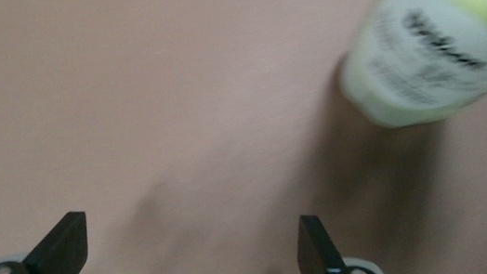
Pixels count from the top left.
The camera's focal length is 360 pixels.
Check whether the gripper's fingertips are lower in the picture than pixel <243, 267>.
no
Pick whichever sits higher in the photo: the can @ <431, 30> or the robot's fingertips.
the can @ <431, 30>
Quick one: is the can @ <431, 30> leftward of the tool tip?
no
